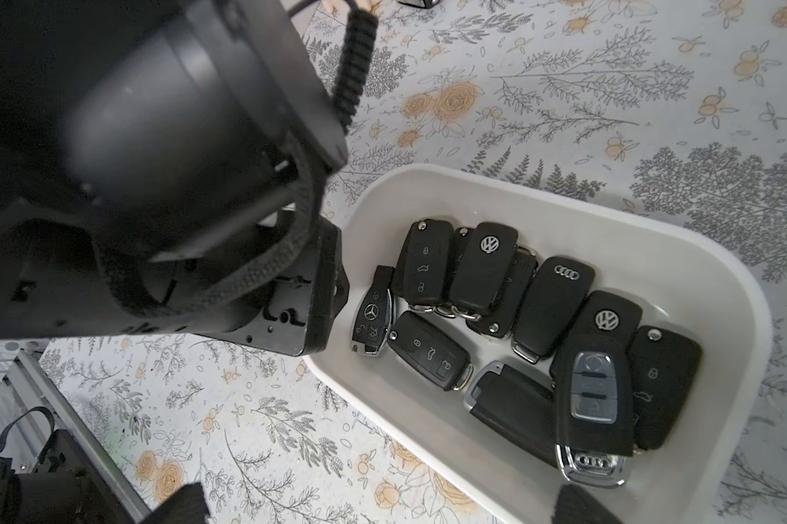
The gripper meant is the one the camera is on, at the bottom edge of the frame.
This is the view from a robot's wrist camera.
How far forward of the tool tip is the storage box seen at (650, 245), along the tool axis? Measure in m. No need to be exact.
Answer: 0.13 m.
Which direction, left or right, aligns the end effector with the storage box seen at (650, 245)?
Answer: Right.
